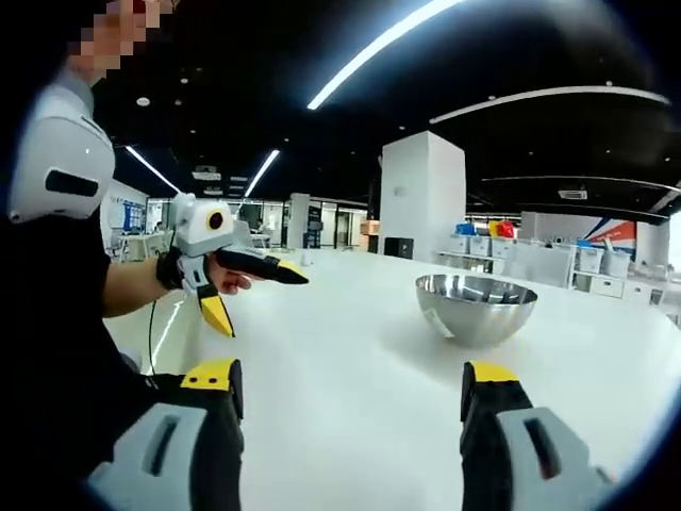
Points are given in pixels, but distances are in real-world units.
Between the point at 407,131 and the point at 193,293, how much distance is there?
152.54 inches

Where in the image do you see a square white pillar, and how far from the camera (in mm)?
(422, 197), 2994 mm

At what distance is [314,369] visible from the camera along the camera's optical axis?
0.775 feet

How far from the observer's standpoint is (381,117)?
2938mm

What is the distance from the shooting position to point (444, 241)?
119.33 inches

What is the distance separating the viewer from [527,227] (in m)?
6.115

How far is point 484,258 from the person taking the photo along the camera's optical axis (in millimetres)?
2262

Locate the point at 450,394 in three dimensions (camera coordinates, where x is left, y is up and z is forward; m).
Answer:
(-0.106, -0.146, 0.188)

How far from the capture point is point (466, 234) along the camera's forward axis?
2599mm

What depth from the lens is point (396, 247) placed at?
3.053 metres

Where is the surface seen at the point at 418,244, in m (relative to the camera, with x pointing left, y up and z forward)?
(-0.945, 0.170, 3.043)

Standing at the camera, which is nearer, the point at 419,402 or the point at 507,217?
the point at 419,402

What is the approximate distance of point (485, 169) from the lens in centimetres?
409.0

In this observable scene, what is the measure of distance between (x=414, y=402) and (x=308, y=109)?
139.24 inches

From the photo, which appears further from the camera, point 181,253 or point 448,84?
point 448,84

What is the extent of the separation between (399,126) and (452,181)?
1233 millimetres

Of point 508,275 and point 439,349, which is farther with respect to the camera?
point 508,275
